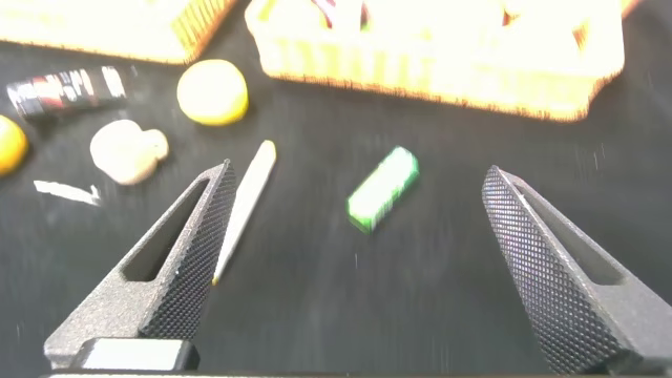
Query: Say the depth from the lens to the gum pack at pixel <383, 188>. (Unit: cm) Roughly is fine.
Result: 33cm.
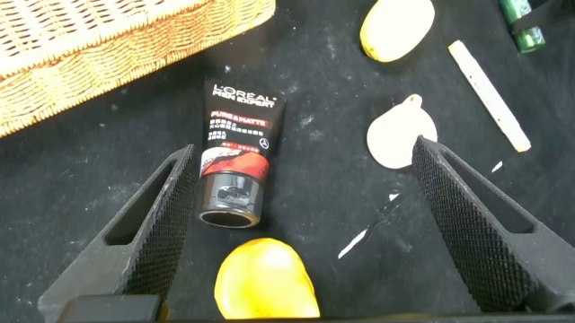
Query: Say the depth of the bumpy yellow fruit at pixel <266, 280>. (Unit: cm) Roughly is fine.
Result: 18cm.
